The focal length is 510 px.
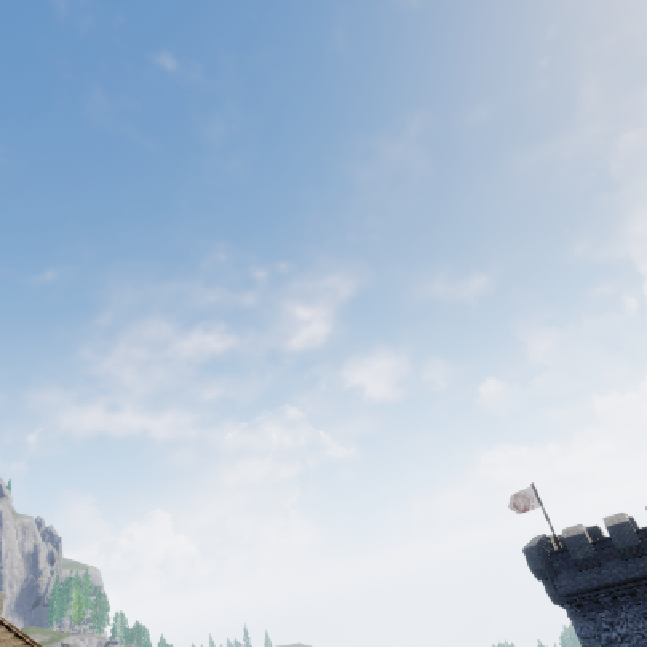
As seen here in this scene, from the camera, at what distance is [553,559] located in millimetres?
35150

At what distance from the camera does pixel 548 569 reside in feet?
115

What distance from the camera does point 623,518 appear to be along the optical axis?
33.9 metres

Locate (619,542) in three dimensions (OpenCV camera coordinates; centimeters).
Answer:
(1712, 1226, 3340)

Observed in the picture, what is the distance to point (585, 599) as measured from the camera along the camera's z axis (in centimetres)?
3440

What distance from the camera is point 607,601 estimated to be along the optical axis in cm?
3386

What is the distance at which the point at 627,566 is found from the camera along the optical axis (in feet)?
110

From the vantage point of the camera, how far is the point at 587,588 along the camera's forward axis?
34.0m

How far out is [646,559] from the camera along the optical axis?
33044 mm

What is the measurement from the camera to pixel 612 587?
33.6 metres
